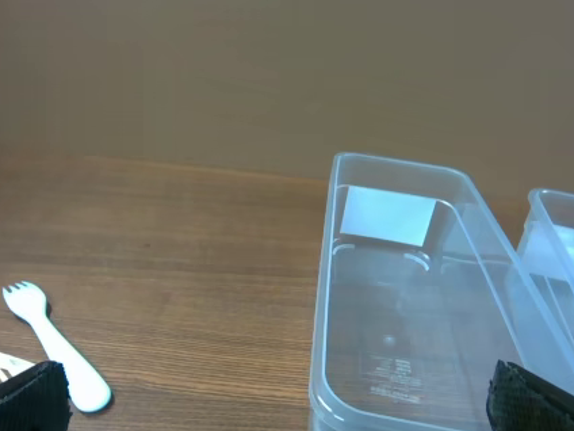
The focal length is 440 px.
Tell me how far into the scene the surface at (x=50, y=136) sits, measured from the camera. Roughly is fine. 0.61 m
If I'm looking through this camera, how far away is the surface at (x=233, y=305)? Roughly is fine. 0.37 m
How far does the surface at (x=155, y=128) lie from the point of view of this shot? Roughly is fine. 0.60 m
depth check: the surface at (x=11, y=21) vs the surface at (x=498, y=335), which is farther the surface at (x=11, y=21)
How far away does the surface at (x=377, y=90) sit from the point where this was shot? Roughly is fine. 0.57 m
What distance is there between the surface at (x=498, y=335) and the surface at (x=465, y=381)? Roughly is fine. 0.06 m
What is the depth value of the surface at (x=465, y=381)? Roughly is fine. 0.32 m
